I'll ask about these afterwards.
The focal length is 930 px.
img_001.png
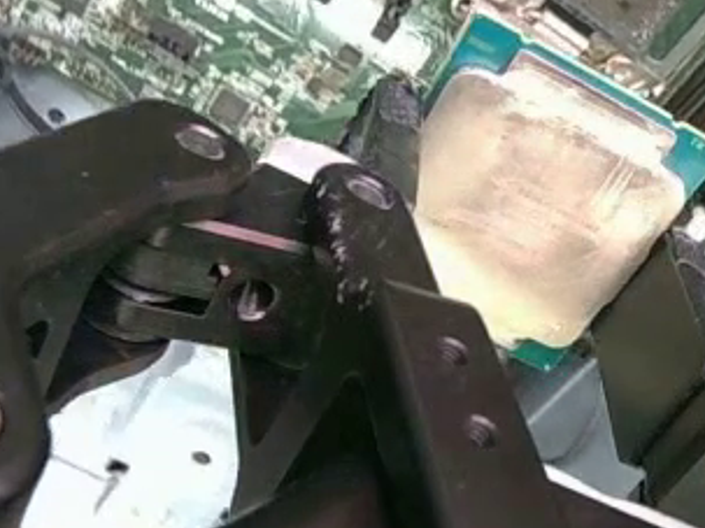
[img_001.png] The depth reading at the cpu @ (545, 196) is fourteen centimetres.
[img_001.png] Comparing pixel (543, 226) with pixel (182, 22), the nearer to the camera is pixel (543, 226).
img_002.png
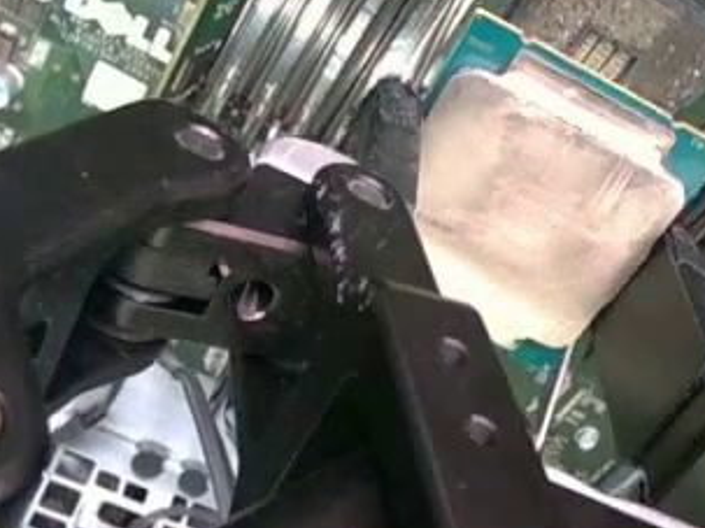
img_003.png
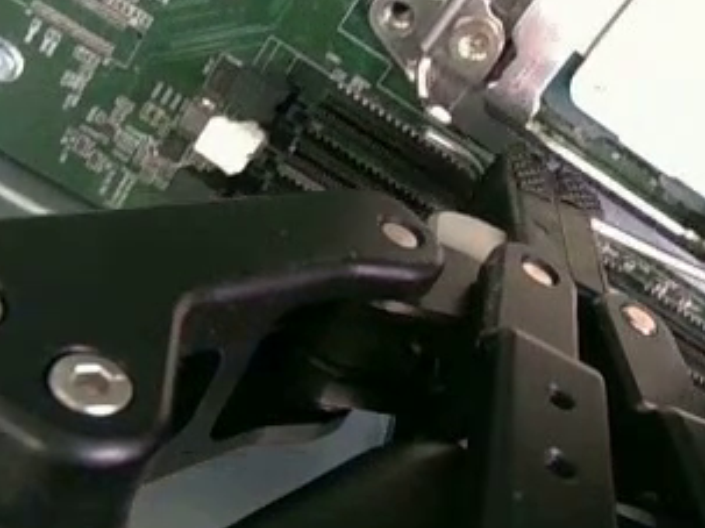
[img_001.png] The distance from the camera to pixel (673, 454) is twelve centimetres.
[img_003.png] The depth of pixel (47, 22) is sixteen centimetres.
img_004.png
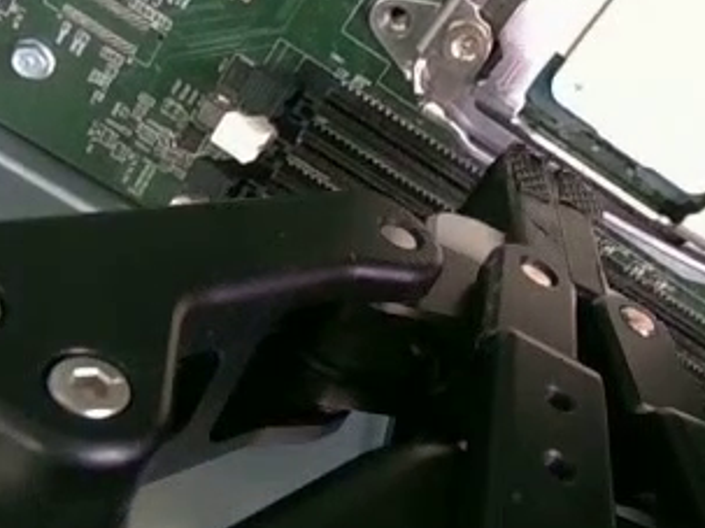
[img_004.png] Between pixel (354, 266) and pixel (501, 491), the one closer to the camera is pixel (501, 491).
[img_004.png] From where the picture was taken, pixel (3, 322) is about eight centimetres away.
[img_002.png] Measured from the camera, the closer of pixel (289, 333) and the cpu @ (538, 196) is pixel (289, 333).
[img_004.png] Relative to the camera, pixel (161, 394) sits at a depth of eight centimetres.
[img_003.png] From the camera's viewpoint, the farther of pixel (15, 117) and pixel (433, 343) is pixel (15, 117).
